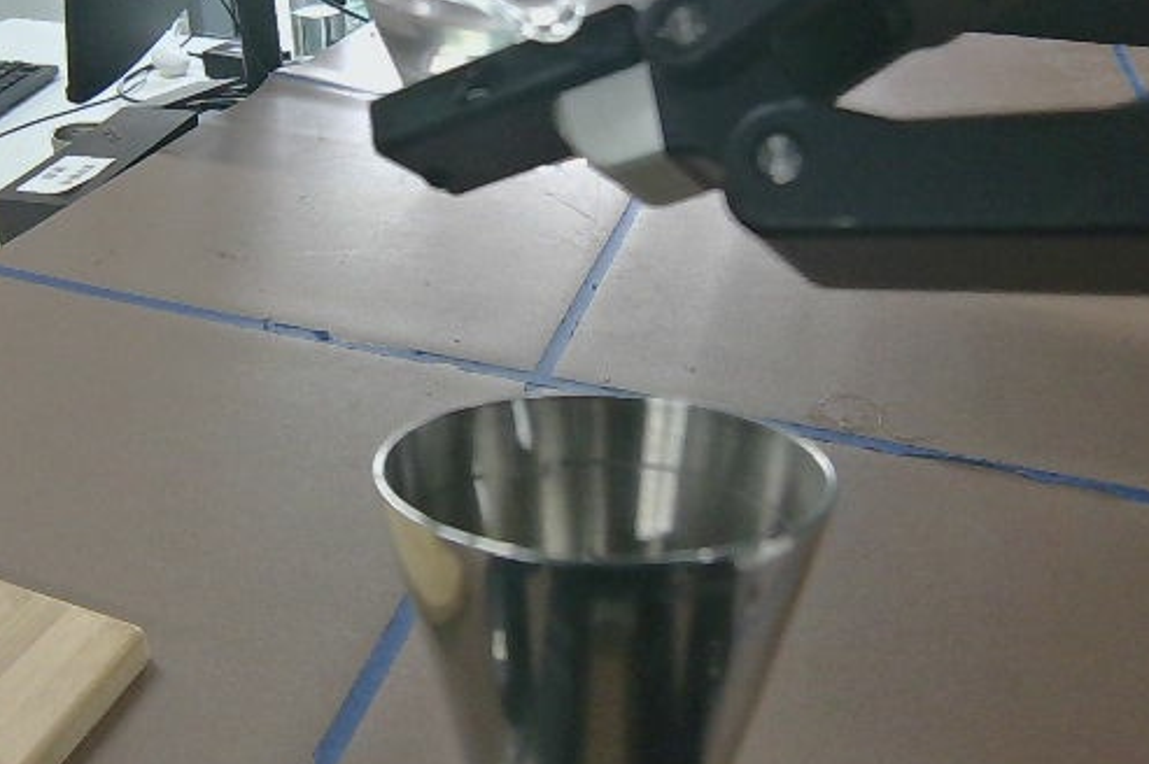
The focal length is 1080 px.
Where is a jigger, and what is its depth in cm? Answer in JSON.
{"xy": [607, 655], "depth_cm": 18.5}
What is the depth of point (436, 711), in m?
0.414
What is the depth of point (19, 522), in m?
0.505
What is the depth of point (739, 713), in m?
0.224
